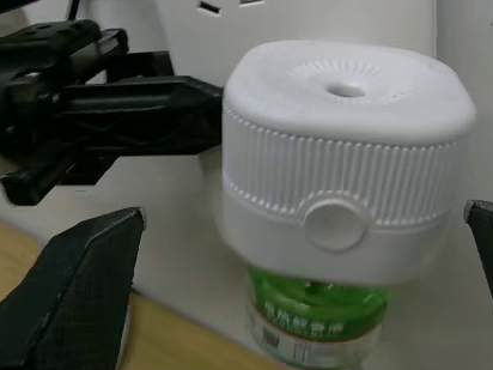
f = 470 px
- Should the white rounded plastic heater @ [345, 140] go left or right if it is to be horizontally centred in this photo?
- Left.
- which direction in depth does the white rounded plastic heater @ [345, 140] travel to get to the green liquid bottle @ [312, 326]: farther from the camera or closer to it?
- Farther.
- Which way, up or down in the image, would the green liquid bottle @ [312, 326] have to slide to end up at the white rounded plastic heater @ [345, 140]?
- Up.
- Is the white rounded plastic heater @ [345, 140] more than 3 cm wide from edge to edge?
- Yes.
